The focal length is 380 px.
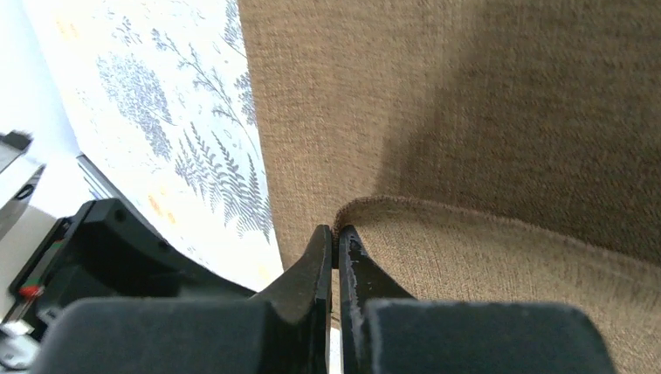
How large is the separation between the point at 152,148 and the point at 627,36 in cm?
38.8

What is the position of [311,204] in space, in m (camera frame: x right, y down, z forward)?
(-0.010, 0.009, 0.209)

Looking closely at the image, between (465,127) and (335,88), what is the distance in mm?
60

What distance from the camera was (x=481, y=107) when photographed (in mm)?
125

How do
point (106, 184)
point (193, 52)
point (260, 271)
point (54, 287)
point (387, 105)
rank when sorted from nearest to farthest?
1. point (387, 105)
2. point (54, 287)
3. point (193, 52)
4. point (260, 271)
5. point (106, 184)

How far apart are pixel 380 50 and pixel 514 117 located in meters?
0.054

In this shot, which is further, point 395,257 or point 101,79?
point 101,79

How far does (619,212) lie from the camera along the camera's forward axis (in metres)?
0.110

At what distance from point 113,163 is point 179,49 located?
1.041 feet

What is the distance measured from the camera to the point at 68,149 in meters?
0.648

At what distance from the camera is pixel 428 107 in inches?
5.43

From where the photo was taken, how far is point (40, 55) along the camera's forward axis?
544 mm

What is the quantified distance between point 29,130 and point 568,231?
722 millimetres

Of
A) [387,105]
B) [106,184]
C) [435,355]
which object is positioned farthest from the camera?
[106,184]

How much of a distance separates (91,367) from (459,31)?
0.124 m

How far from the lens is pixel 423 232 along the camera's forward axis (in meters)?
0.139

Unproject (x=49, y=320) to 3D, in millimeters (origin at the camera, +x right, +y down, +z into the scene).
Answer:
(-126, 60, 170)

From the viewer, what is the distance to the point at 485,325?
0.032 metres

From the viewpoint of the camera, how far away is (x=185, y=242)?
441 millimetres

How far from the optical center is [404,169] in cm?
16.0

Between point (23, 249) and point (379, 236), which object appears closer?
point (379, 236)

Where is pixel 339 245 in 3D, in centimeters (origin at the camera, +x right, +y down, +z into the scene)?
(0.3, 1.9, 12.0)

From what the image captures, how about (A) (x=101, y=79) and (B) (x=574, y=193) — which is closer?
(B) (x=574, y=193)
